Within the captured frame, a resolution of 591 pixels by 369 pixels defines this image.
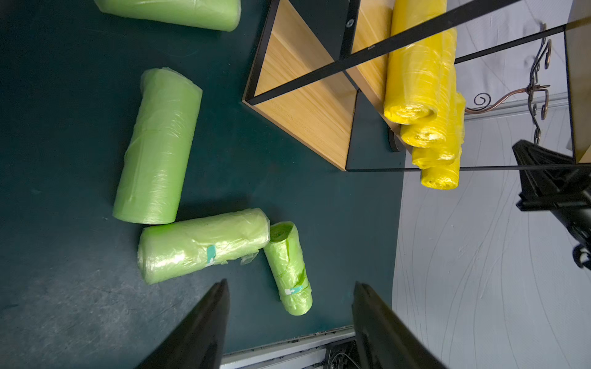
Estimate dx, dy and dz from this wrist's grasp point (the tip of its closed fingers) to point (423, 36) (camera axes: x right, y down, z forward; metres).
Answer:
(0.088, -0.140, 0.044)

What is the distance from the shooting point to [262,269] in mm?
327

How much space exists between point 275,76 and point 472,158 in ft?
2.435

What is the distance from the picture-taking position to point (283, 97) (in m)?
0.344

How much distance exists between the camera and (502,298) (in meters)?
0.565

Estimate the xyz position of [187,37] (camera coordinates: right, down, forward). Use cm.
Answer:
(-12.6, -15.8, 24.8)

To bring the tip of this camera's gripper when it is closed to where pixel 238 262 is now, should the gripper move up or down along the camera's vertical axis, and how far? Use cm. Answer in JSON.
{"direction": "down", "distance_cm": 6.2}

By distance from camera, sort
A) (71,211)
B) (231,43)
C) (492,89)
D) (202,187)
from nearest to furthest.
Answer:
1. (71,211)
2. (202,187)
3. (231,43)
4. (492,89)

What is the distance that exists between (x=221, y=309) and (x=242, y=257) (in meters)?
0.201

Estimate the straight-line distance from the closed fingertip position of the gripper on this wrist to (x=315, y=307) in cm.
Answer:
37.8

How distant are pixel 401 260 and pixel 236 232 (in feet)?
2.338

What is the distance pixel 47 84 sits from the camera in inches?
6.78

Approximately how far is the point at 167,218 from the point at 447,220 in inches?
32.11

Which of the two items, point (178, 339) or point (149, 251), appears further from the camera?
point (149, 251)

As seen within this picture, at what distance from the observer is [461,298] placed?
616 mm

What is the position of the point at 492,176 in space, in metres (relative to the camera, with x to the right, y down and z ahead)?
(0.631, -0.005, 0.654)

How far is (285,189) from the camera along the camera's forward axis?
35.9 cm

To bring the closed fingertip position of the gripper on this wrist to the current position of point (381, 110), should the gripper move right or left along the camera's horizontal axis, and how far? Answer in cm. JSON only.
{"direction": "right", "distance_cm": 9.7}

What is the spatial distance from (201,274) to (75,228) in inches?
5.13

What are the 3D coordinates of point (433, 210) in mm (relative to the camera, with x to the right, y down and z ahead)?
(497, 104, 728)

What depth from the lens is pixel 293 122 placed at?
1.184ft

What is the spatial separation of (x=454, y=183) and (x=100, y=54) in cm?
41.7

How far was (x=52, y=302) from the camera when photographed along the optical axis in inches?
6.86

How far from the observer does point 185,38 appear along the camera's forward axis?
24.7 centimetres

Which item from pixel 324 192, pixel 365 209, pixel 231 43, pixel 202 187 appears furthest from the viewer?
pixel 365 209

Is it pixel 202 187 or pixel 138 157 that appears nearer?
pixel 138 157

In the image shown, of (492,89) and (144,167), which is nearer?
(144,167)
